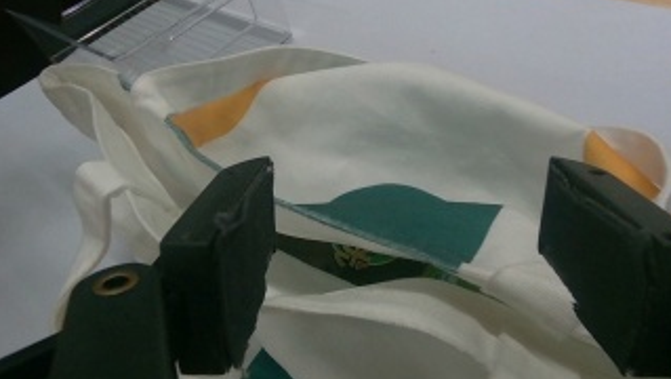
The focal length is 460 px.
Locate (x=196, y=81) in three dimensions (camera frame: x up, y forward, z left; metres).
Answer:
(0.064, 0.272, 0.081)

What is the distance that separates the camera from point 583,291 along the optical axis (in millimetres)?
80

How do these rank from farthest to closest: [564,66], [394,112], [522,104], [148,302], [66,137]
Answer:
[66,137] → [564,66] → [394,112] → [522,104] → [148,302]

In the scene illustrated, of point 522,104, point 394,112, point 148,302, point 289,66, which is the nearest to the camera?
point 148,302

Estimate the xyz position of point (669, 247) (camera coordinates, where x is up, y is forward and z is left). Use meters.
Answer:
(-0.008, 0.062, -0.048)

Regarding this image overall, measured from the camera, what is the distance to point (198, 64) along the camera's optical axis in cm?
26.6

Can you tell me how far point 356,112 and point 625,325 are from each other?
204 mm

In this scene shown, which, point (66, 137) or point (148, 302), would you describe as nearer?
point (148, 302)

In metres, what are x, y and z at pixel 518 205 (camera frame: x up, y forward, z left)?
(-0.009, 0.240, -0.099)

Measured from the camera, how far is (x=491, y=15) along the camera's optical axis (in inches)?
15.27

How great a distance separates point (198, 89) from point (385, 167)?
12.0cm

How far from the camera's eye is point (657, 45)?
31.7 cm

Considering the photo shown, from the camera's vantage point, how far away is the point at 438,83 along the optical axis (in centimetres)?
23.8

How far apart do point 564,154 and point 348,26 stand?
0.909ft

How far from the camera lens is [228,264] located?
0.073 m

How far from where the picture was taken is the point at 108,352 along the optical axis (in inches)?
2.23

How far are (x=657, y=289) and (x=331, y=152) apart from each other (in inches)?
8.47

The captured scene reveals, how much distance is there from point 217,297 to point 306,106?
8.35 inches

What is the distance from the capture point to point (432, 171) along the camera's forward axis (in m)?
0.254

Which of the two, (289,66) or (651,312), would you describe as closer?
(651,312)

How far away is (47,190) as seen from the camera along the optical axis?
0.377 metres

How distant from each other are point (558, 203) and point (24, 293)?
34.6cm
